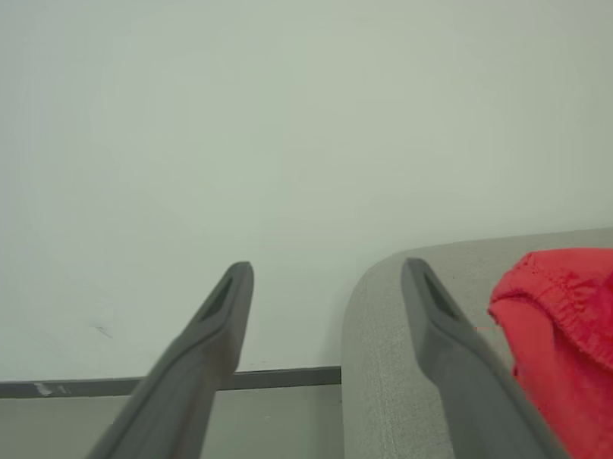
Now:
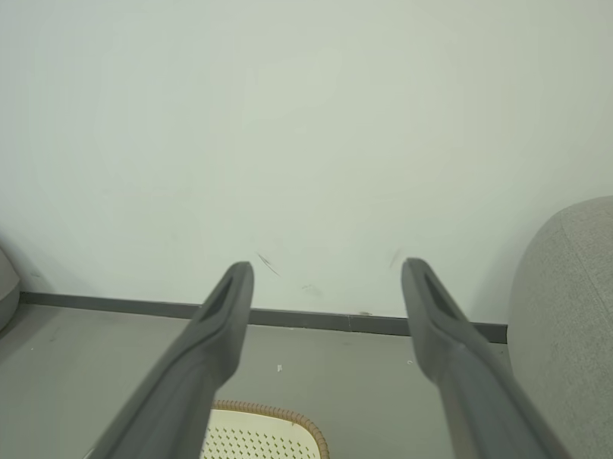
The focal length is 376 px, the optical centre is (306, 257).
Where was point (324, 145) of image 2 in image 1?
[136, 206]
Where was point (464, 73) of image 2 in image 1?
[262, 134]
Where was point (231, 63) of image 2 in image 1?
[13, 121]
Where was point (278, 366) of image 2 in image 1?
hidden
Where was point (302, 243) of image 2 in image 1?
[136, 306]
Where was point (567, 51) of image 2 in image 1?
[352, 113]
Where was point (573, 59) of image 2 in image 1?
[359, 121]
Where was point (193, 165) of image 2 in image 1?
out of view
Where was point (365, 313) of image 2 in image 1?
hidden
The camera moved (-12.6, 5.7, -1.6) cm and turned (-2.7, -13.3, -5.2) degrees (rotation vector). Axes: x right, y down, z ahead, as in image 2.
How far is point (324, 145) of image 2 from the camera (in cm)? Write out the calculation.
Same point in image 1: (136, 206)
Lens distortion: small
Without the rotation = (136, 206) rotated by (2.7, 13.3, 5.2) degrees = (237, 182)
Disparity in x = 237 - 324 = -87 px
Pixels from centre = 237 - 306 = -69 px
Depth = (focal length * move right - pixels from centre * move ahead) / disparity = (376 * (-12.6) - (-69) * (-1.6)) / (-87) = (-4737.6 - 110.4) / (-87) = -4848 / (-87) = 55.7 cm
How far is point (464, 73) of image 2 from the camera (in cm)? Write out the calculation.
Same point in image 1: (262, 134)
Lens distortion: small
Without the rotation = (262, 134) rotated by (2.7, 13.3, 5.2) degrees = (362, 114)
Disparity in x = 362 - 464 = -102 px
Pixels from centre = 362 - 306 = 56 px
Depth = (focal length * move right - pixels from centre * move ahead) / disparity = (376 * (-12.6) - 56 * (-1.6)) / (-102) = (-4737.6 - (-89.6)) / (-102) = -4648 / (-102) = 45.6 cm
